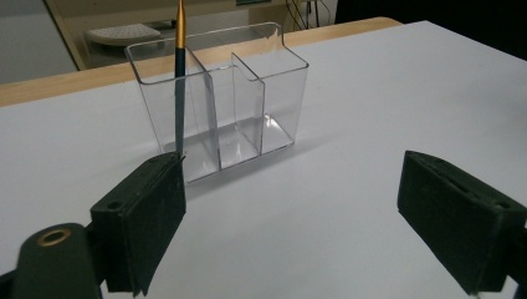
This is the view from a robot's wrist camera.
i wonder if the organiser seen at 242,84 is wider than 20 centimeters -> No
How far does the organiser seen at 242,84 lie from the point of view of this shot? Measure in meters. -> Approximately 0.193 meters.
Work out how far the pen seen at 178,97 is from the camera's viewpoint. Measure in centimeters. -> About 17.6 centimeters.
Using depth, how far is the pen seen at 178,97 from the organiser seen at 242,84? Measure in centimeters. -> About 4.6 centimeters apart.
